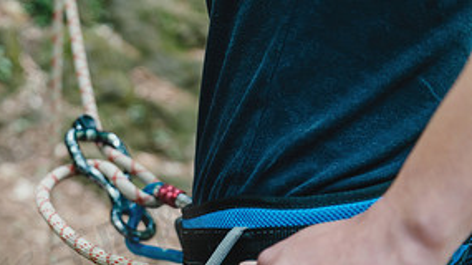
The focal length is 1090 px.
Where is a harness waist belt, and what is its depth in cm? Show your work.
Location: (260, 222)
Opposite edges: (179, 239), (381, 191)
Size in the image = sqrt((381 - 179)^2 + (239 - 191)^2) = 208 px
Real size: about 13.2 cm
Depth = focal length * real size / size in the image = 1090 * 13.2 / 208 = 69.2 cm
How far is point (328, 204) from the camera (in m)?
0.668
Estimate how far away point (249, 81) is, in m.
0.704
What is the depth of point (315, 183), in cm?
67.9
